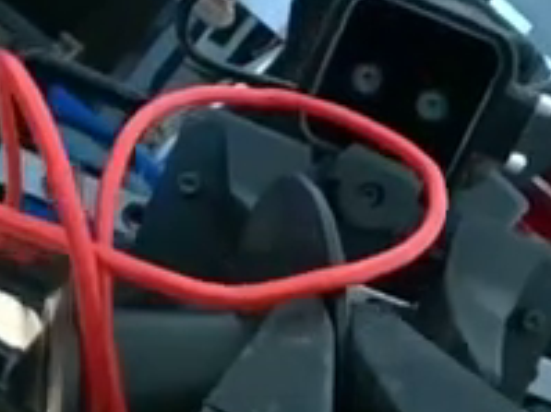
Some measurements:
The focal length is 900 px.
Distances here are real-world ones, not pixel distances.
The Euclidean distance from the spot at pixel column 441, row 40 to the spot at pixel column 483, row 283 measures 68 mm.
Behind the spot at pixel column 483, row 283, at a greater camera distance, sits the spot at pixel column 469, row 17, by 33 mm.
Relative to the camera, the spot at pixel column 394, row 410 sits at a depth of 78 mm.
